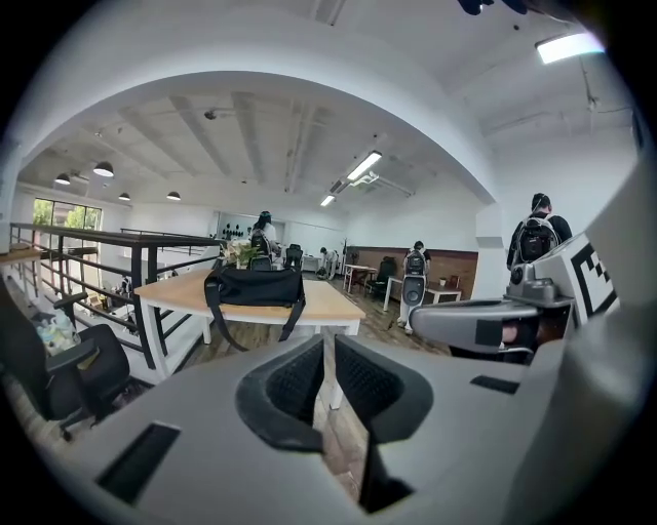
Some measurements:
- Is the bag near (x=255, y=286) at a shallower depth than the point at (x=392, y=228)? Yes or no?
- Yes.
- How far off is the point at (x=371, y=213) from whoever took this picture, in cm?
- 499.2 centimetres.
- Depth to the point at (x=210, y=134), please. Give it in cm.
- 275.9 centimetres.
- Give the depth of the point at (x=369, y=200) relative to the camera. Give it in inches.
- 202.2 inches.
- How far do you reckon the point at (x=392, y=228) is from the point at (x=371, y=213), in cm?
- 124.7 centimetres.
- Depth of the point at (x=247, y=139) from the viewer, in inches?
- 118.4 inches.
